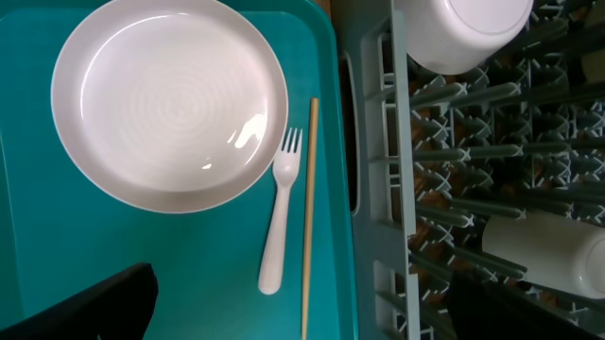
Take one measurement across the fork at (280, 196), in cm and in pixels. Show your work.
True span ≈ 15.9 cm
Opposite edges: (266, 294), (291, 129)
Span in pixels = sqrt((291 - 266)^2 + (294 - 129)^2) = 167 px
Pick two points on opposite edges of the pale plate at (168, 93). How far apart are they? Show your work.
True span ≈ 18.5 cm
Opposite edges: (52, 106), (286, 106)
Span in pixels = 286 - 52 = 234 px
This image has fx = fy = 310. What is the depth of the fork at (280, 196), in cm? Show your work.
Depth = focal length * true span / span in pixels = 310 * 15.9 / 167 = 29.5 cm
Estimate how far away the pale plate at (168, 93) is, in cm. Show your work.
Depth = focal length * true span / span in pixels = 310 * 18.5 / 234 = 24.5 cm
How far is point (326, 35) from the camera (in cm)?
29.1
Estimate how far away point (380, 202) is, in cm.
26.0
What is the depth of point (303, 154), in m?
0.302
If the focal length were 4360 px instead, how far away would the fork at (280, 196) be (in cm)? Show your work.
Depth = focal length * true span / span in pixels = 4360 * 15.9 / 167 = 415.1 cm
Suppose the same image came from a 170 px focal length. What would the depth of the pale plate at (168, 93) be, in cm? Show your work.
Depth = focal length * true span / span in pixels = 170 * 18.5 / 234 = 13.4 cm
